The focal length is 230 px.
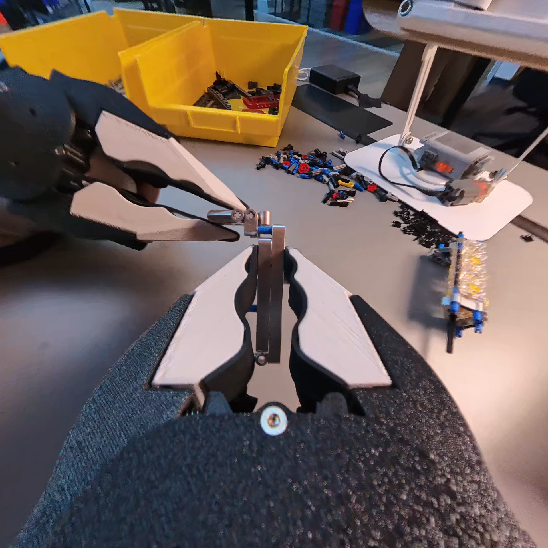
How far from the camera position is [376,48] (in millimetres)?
3377

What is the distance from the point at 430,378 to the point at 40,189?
20.9 cm

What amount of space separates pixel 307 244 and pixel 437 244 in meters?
0.150

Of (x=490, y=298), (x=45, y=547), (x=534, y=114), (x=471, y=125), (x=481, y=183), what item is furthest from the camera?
(x=471, y=125)

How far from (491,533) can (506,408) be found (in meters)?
0.201

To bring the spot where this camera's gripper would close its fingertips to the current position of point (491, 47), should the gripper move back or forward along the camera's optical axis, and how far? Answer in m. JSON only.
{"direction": "forward", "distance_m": 0.055}

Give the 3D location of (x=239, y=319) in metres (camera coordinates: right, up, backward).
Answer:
(-0.012, -0.017, -0.083)

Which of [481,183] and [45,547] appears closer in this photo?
[45,547]

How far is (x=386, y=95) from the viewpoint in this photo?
1849mm

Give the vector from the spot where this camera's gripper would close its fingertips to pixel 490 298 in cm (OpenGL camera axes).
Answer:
(21.5, -3.8, -7.6)

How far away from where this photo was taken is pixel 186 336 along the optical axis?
77mm

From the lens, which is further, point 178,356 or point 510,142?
point 510,142

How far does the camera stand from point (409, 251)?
26.1 cm

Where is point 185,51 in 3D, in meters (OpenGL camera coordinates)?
(-0.159, 0.399, -0.412)

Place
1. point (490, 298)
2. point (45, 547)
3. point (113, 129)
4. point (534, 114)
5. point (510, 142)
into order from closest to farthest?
point (45, 547), point (113, 129), point (490, 298), point (534, 114), point (510, 142)

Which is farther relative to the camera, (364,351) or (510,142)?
(510,142)

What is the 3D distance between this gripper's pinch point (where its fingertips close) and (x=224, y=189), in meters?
0.055

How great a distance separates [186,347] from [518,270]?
0.342 meters

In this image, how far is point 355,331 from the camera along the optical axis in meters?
0.080

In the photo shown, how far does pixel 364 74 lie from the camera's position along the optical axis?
2.695 meters

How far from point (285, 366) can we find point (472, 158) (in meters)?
0.346

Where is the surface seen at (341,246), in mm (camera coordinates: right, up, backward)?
(78, 32, -265)

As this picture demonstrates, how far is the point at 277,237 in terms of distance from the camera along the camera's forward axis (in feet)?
0.448

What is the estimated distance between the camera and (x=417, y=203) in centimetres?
30.3

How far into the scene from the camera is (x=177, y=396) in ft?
0.198

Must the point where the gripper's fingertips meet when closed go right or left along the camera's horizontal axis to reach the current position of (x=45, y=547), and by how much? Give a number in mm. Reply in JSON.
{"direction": "left", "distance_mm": 37}

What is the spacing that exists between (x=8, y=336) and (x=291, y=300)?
256mm
